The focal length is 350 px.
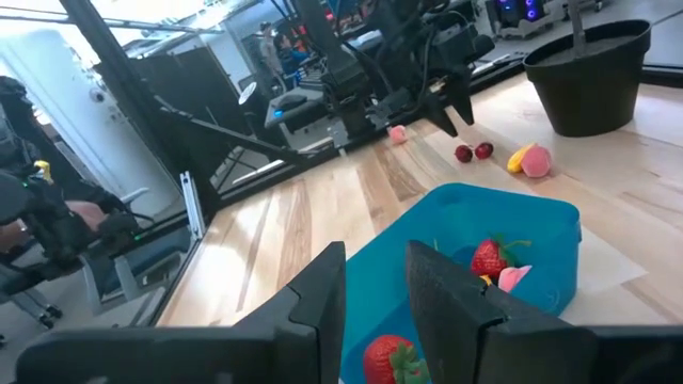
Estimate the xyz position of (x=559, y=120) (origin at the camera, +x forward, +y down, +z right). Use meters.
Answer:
(0.422, -0.090, 0.266)

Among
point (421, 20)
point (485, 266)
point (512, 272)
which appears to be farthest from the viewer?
point (421, 20)

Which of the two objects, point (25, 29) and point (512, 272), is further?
point (25, 29)

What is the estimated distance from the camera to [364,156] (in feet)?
2.204

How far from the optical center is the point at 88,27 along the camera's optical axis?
1.938ft

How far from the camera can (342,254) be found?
95mm

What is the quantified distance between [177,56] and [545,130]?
4015mm

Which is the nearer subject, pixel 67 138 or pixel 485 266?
pixel 485 266

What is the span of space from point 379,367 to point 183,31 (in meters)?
4.390

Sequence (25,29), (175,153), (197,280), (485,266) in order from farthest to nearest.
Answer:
1. (25,29)
2. (175,153)
3. (197,280)
4. (485,266)

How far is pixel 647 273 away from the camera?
24.1 centimetres

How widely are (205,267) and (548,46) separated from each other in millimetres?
583

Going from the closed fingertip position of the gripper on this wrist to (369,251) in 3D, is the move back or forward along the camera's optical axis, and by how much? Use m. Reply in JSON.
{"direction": "forward", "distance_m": 0.180}

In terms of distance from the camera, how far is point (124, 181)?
3.580 meters

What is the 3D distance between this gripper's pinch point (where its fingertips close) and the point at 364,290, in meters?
0.192

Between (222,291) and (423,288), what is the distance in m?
0.428

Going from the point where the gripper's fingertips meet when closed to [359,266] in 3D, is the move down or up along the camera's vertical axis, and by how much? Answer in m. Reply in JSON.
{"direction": "down", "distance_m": 0.041}

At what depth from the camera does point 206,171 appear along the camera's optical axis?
727 millimetres

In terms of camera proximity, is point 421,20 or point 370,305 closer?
point 370,305

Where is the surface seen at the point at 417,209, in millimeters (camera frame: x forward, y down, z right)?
(310, 14, 67)

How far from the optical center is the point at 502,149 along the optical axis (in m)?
0.470

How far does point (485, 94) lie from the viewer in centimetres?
67.7

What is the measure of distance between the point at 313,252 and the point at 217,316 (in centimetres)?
13.9

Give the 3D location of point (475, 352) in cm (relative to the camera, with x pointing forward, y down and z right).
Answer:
(6.1, 2.8, 2.4)

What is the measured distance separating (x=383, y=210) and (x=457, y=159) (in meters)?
0.136

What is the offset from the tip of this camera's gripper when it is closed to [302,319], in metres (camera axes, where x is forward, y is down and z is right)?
(-0.049, 0.003, -0.018)

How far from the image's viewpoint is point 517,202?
269 millimetres
